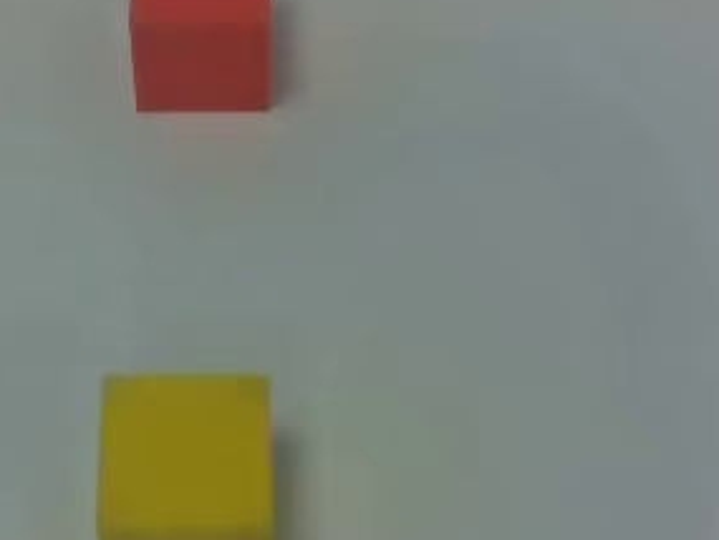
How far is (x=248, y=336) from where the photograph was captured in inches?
16.41

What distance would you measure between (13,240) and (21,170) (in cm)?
2.6

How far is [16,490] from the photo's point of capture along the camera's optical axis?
38.4 cm

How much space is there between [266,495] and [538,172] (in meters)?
0.156

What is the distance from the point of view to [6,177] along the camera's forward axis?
1.456ft

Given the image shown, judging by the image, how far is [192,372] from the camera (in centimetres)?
40.9

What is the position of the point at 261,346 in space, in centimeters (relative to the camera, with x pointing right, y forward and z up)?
(-2.7, 41.5, -2.1)

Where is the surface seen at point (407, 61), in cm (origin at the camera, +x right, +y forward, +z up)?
(1.5, 48.3, 6.5)

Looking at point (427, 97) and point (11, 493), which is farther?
point (427, 97)

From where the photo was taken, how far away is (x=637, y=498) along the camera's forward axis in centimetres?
39.7

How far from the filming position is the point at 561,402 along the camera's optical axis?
0.412 m

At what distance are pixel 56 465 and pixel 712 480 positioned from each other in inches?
6.61

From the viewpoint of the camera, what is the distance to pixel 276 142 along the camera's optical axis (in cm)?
45.9

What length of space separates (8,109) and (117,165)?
40 mm

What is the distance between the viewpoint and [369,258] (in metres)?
0.436

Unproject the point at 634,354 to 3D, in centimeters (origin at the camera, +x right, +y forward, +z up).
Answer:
(7.4, 42.3, -2.3)

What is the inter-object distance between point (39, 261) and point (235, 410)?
0.098 meters

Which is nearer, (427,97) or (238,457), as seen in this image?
(238,457)

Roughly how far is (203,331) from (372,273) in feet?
0.168

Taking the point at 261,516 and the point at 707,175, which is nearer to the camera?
the point at 261,516

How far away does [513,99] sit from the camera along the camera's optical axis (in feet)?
1.563
